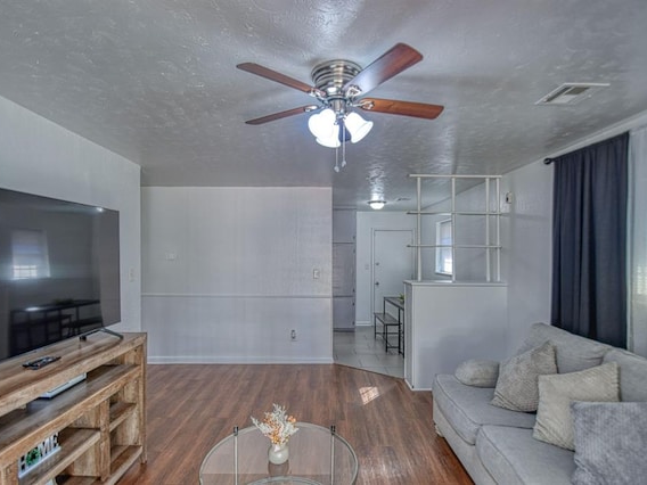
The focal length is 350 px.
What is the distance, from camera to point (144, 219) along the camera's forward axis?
4683 mm

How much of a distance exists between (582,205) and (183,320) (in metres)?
4.55

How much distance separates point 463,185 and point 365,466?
11.9ft

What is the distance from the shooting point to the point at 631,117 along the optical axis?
2393mm

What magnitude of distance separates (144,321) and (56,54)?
3.94m

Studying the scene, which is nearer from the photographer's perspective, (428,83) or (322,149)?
(428,83)

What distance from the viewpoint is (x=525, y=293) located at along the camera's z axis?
3.63 m

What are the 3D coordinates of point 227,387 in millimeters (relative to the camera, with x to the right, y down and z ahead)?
(-1068, 1607, 3842)

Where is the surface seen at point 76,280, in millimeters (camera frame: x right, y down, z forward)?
(-1510, 234, 2092)

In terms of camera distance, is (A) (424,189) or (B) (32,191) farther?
(A) (424,189)

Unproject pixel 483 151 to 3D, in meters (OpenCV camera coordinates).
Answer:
(1.41, -0.80, 3.16)

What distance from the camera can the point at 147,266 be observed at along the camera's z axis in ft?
15.4

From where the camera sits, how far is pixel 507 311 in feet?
12.9

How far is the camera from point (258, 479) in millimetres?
1857

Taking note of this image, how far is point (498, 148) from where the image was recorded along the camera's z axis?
3.06 meters

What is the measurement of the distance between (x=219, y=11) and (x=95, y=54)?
2.20ft

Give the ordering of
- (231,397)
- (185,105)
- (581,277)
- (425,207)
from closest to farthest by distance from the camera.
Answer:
(185,105)
(581,277)
(231,397)
(425,207)

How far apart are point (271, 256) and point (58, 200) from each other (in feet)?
9.70

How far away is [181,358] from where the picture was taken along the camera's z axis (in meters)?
4.66

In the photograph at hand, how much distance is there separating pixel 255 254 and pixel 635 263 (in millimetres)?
3806

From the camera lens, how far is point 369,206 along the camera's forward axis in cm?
679

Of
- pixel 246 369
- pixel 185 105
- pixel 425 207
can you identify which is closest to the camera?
pixel 185 105

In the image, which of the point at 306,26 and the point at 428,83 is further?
the point at 428,83
